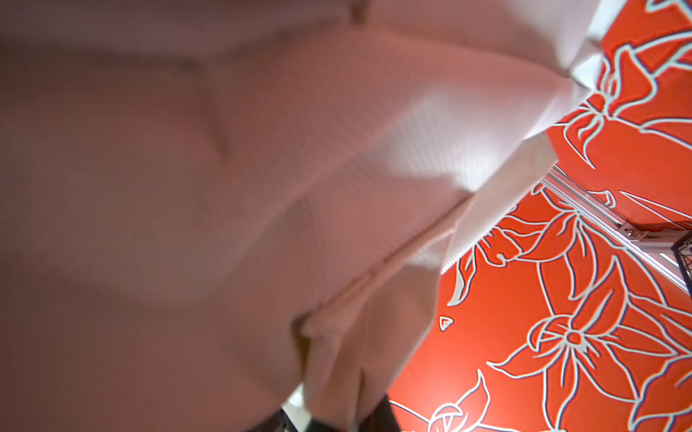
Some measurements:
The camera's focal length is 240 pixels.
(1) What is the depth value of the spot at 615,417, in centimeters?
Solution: 52.5
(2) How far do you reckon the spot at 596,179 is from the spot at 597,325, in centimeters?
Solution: 31.7
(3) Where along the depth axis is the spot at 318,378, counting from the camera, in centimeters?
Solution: 6.7
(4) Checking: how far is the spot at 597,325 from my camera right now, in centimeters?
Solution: 55.1
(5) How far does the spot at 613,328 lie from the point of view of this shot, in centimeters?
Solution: 54.1
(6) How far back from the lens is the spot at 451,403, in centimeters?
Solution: 64.4
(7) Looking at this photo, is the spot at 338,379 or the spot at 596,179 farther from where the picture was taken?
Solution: spot at 596,179
